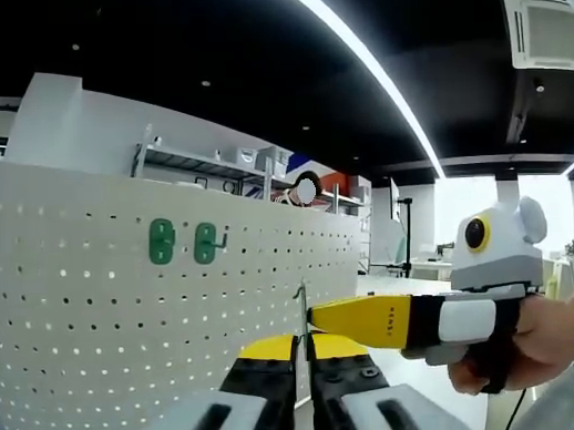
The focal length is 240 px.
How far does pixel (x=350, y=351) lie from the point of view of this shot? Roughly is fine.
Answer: 8 centimeters.
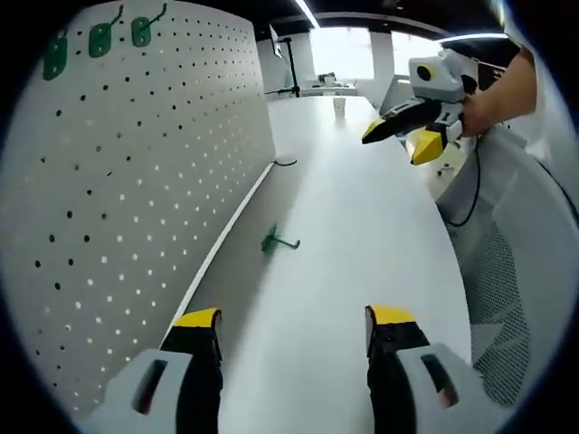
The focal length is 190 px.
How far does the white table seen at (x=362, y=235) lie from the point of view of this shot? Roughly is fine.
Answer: 26 centimeters.
